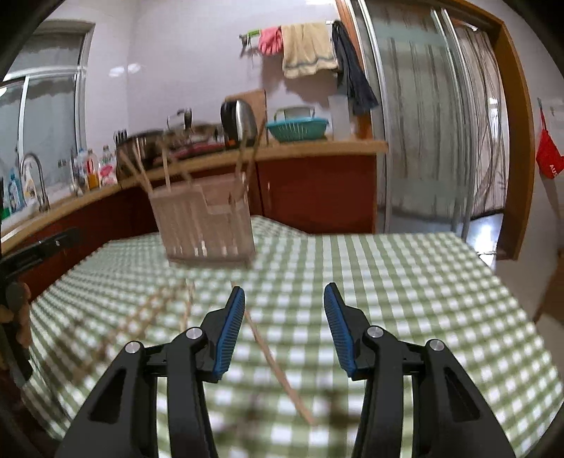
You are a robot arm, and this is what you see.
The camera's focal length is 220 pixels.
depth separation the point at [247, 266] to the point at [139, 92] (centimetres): 77
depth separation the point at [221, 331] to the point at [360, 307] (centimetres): 16
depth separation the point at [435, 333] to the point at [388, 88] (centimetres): 87
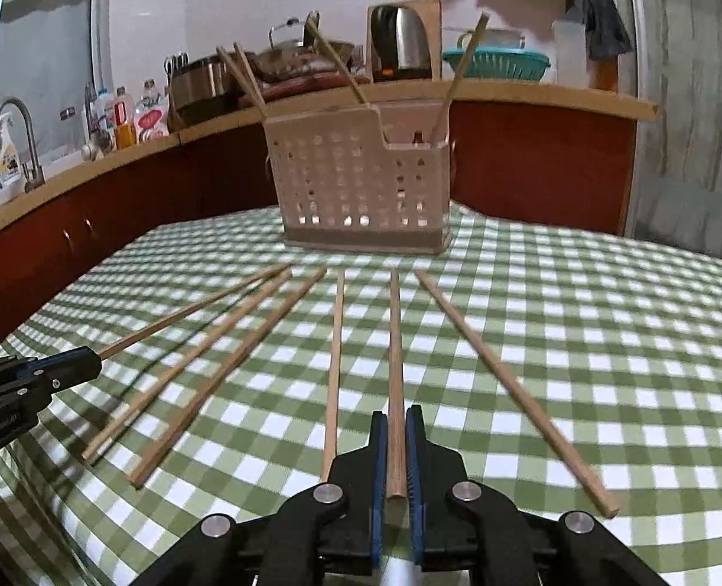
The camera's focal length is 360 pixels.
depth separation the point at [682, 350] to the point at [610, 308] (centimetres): 5
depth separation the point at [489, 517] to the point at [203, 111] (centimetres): 89
